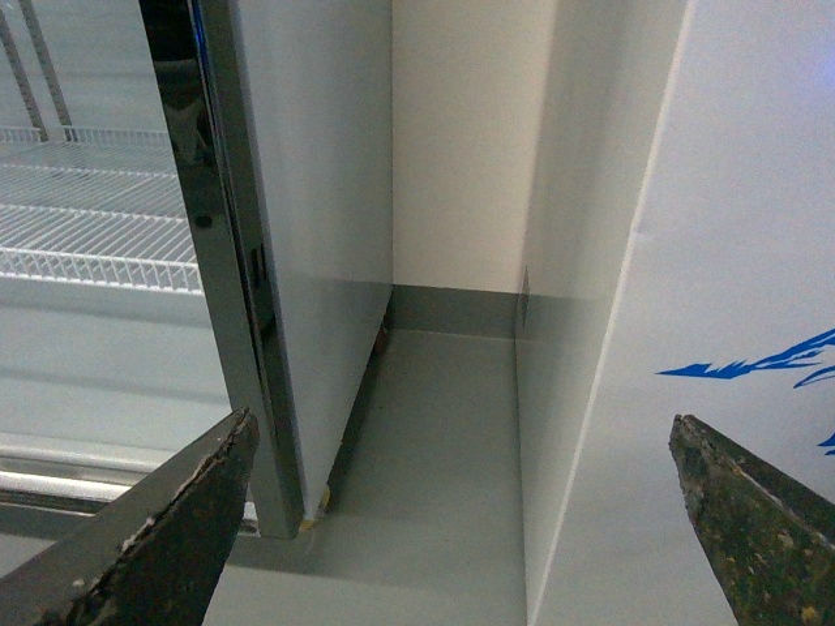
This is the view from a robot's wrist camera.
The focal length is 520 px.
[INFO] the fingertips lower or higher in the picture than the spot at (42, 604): higher
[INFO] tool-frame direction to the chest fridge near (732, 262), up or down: down
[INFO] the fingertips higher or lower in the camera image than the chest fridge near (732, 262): lower
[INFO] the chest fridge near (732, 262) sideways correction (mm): 163 to the right
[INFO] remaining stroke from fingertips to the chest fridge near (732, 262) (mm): 181
